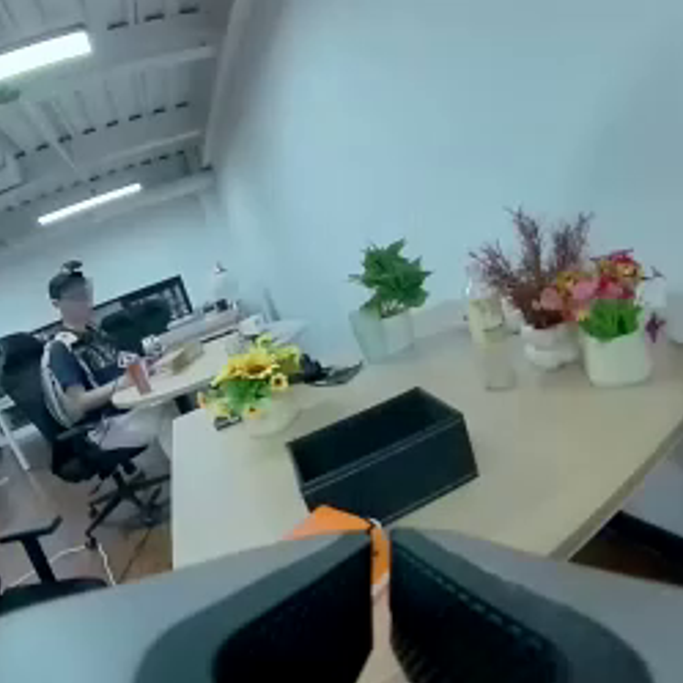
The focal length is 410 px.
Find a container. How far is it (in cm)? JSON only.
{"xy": [401, 453], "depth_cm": 45.2}
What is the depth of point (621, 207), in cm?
82.8
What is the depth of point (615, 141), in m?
0.779
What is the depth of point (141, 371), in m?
1.550
